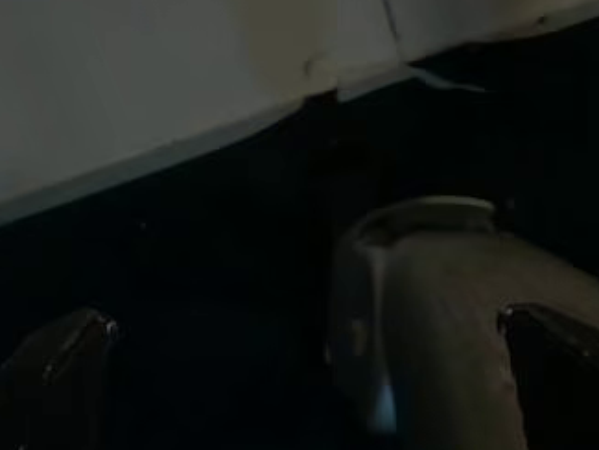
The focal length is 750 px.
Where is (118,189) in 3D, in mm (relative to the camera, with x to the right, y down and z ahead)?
(-143, -28, 586)

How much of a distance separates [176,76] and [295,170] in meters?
0.122

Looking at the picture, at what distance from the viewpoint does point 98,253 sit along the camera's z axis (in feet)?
1.913

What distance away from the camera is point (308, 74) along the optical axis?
0.615 meters

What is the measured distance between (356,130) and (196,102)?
133 mm

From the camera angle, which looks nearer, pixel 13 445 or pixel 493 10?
pixel 13 445

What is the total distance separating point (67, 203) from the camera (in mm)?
579

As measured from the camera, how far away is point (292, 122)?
61.3cm

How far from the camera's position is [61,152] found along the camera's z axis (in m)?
0.579

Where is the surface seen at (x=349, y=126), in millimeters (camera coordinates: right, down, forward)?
(40, -81, 621)

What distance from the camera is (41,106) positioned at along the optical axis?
0.576m

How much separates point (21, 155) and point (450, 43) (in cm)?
36.0

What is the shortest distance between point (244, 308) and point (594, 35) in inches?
14.89

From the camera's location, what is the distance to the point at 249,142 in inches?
23.86

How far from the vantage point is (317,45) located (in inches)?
24.26

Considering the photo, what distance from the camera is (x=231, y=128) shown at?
60.2 centimetres

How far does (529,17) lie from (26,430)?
0.646 meters

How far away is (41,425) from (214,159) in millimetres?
530

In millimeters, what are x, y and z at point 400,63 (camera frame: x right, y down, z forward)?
(83, -133, 628)

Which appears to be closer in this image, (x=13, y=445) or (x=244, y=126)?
(x=13, y=445)

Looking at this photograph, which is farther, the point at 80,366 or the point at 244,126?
the point at 244,126
